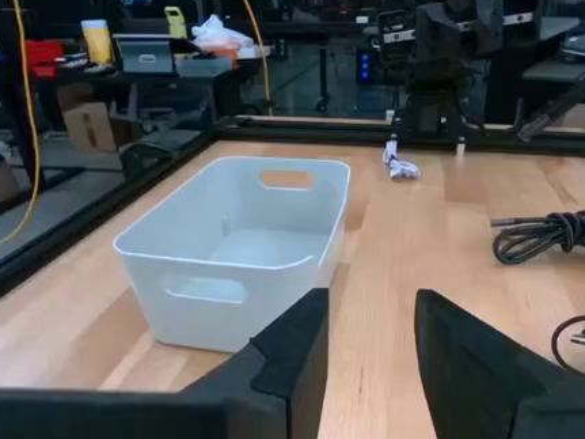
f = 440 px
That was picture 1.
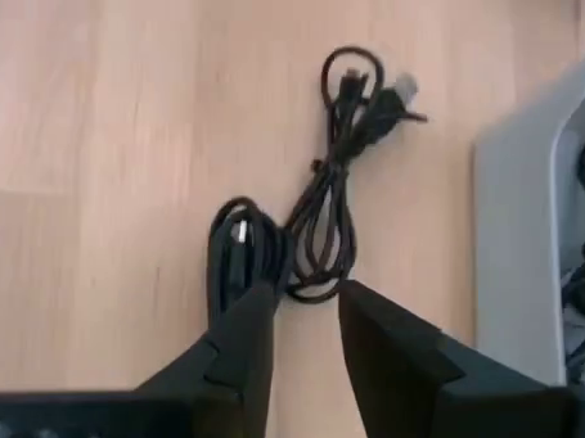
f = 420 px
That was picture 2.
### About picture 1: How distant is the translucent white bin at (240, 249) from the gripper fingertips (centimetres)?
36.4

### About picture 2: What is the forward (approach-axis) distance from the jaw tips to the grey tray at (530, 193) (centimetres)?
8.2

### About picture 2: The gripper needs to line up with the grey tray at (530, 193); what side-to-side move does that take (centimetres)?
right 10.4

